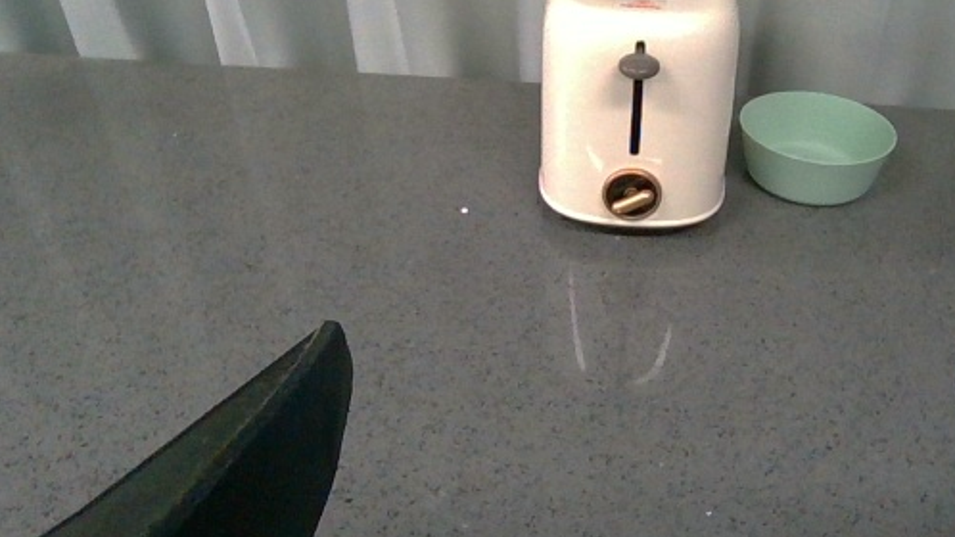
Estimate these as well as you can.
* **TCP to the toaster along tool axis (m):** 0.348
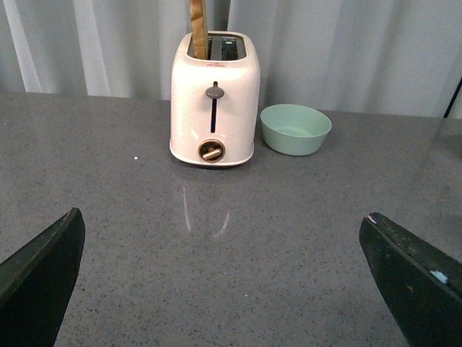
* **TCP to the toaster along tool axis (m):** 0.345
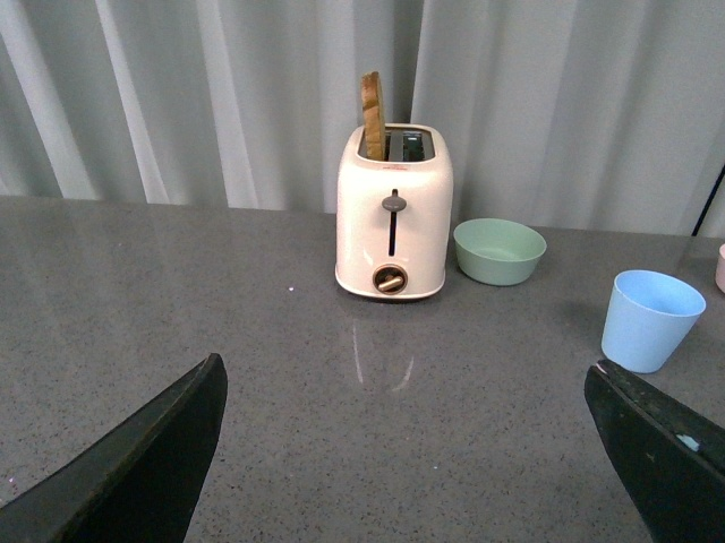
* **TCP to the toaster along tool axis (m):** 0.350
